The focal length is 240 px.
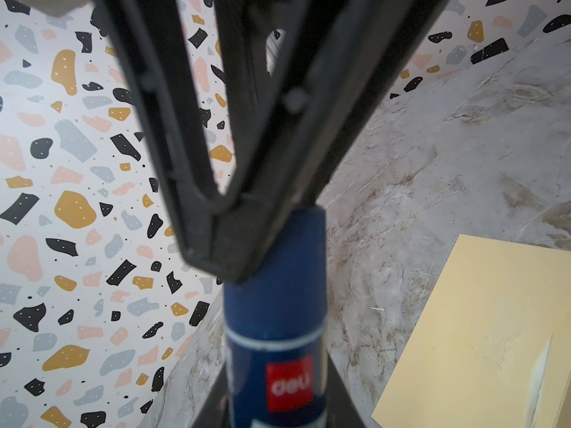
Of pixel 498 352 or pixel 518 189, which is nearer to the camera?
pixel 498 352

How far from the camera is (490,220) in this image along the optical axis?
0.924ft

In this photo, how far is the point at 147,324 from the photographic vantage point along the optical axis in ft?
1.657

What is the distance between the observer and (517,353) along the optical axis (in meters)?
0.200

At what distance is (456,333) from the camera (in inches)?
9.24

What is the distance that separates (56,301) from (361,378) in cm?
52.3

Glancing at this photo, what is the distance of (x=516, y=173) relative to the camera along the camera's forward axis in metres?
0.296

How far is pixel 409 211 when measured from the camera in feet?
1.183

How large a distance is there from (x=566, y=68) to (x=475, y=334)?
37.6 cm

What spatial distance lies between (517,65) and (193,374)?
30.01 inches

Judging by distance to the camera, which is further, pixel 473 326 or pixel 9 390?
pixel 9 390

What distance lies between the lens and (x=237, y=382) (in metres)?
0.050

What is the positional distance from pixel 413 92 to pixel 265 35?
60.5 centimetres

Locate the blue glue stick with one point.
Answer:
[274,323]

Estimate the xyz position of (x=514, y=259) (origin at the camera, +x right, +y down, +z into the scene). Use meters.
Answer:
(0.231, 0.044, 0.243)

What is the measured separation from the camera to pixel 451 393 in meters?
0.209

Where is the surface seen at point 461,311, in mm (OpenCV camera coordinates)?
(180, 93, 243)

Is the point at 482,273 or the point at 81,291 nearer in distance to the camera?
the point at 482,273
